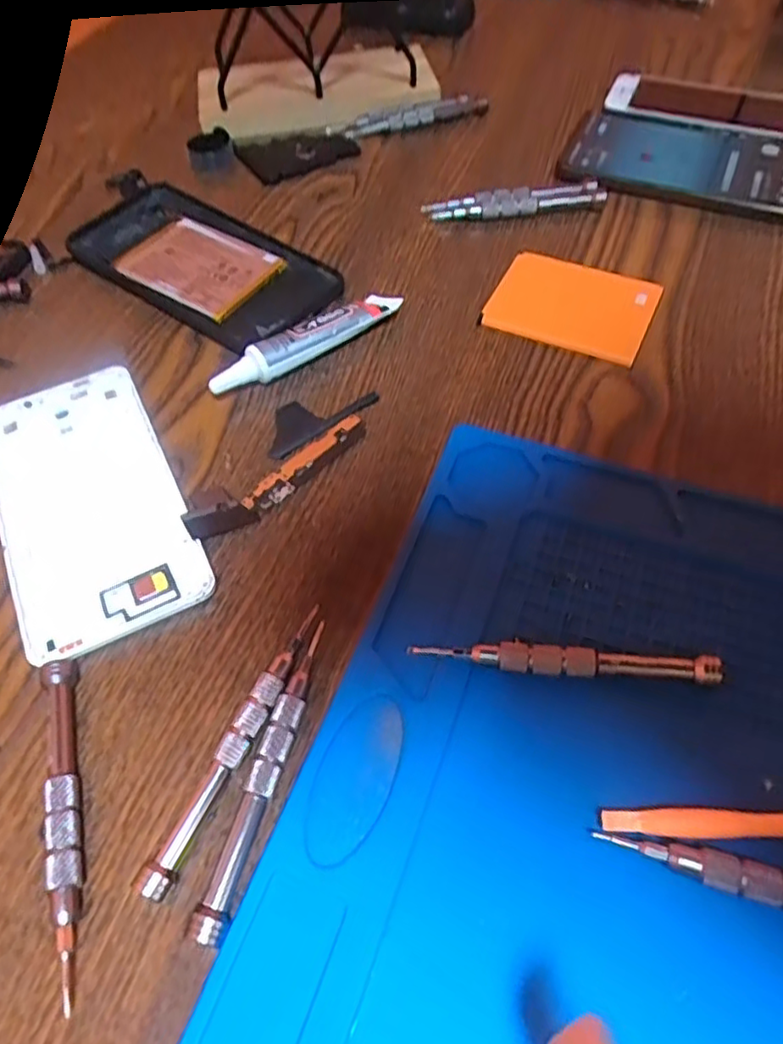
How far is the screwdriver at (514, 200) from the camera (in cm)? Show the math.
Edge pixels: (421, 212), (607, 193)
Actual size parallel to the image plane ≈ 11.2 cm
Size in the image = √((607 − 421)² + (212 − 193)²) = 187 px
Focal length ≈ 660 px
Depth = focal length × actual size / size in the image = 660 × 11.2 / 187 = 39.5 cm
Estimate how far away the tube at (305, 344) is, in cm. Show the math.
Edge pixels: (208, 387), (403, 299)
Actual size parallel to the image plane ≈ 10.6 cm
Size in the image = √((403 − 208)² + (387 − 299)²) = 214 px
Depth = focal length × actual size / size in the image = 660 × 10.6 / 214 = 32.7 cm
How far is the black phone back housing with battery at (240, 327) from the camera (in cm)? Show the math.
Edge pixels: (67, 239), (342, 292)
Actual size parallel to the image plane ≈ 15.8 cm
Size in the image = √((342 − 67)² + (292 − 239)²) = 280 px
Depth = focal length × actual size / size in the image = 660 × 15.8 / 280 = 37.2 cm
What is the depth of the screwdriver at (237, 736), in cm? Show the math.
Edge pixels: (318, 610), (145, 900)
Actual size parallel to the image plane ≈ 11.3 cm
Size in the image = √((318 − 145)² + (900 − 610)²) = 338 px
Depth = focal length × actual size / size in the image = 660 × 11.3 / 338 = 22.1 cm
